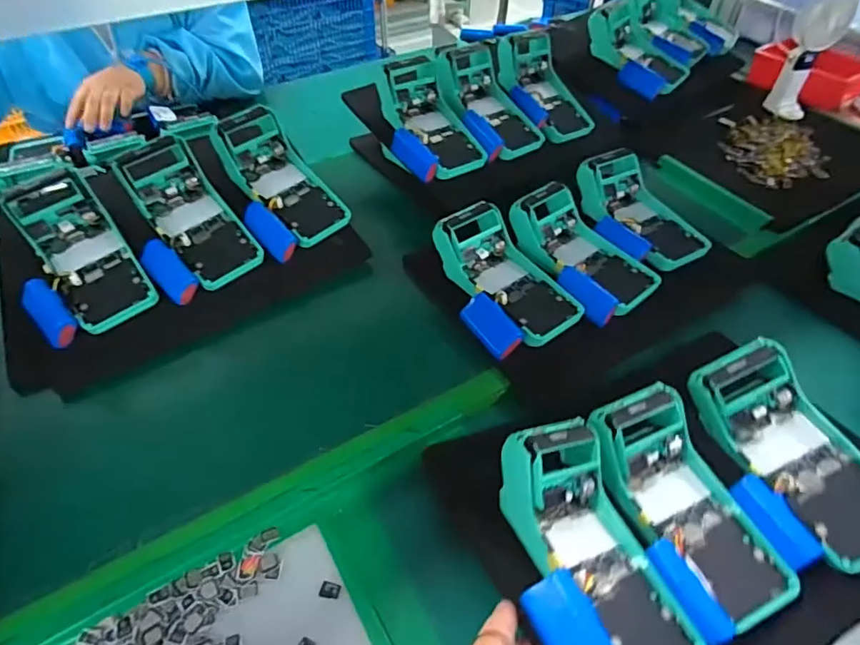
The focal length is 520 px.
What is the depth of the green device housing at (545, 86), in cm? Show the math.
Endpoints: (510, 33), (566, 142)
Real size ≈ 17.8 cm
Size in pixels = sqrt((566 - 510)^2 + (142 - 33)^2) = 123 px
Distance from the camera = focal length * real size / size in pixels = 520 * 17.8 / 123 = 75.3 cm
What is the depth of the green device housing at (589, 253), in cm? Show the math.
Endpoints: (521, 197), (636, 306)
Real size ≈ 17.5 cm
Size in pixels = sqrt((636 - 521)^2 + (306 - 197)^2) = 158 px
Distance from the camera = focal length * real size / size in pixels = 520 * 17.5 / 158 = 57.6 cm
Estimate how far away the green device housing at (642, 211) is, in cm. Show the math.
Endpoints: (588, 158), (680, 267)
Real size ≈ 17.3 cm
Size in pixels = sqrt((680 - 588)^2 + (267 - 158)^2) = 143 px
Distance from the camera = focal length * real size / size in pixels = 520 * 17.3 / 143 = 62.9 cm
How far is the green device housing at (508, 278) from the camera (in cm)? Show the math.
Endpoints: (441, 219), (548, 343)
Real size ≈ 17.5 cm
Size in pixels = sqrt((548 - 441)^2 + (343 - 219)^2) = 164 px
Distance from the camera = focal length * real size / size in pixels = 520 * 17.5 / 164 = 55.5 cm
